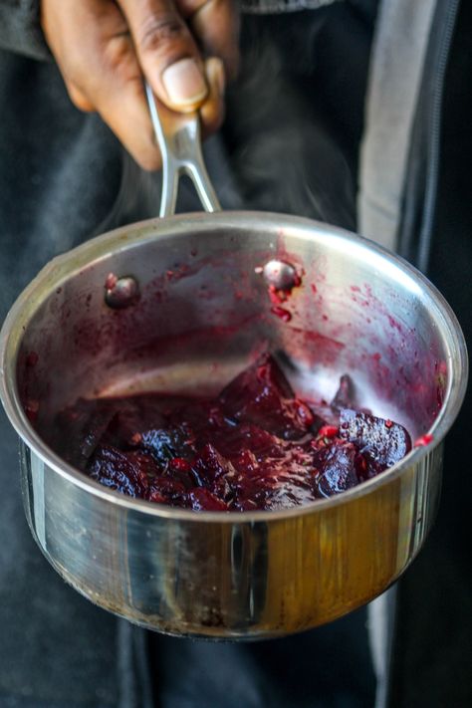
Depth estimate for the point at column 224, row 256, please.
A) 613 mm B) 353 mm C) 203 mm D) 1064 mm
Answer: A) 613 mm
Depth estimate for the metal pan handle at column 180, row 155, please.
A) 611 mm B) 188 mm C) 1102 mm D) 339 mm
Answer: A) 611 mm
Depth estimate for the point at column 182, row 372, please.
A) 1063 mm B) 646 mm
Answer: B) 646 mm
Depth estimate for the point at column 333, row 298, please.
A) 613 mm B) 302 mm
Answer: A) 613 mm
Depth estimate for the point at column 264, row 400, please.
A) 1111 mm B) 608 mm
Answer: B) 608 mm
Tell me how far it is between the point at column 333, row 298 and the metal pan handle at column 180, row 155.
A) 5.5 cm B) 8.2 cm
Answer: B) 8.2 cm
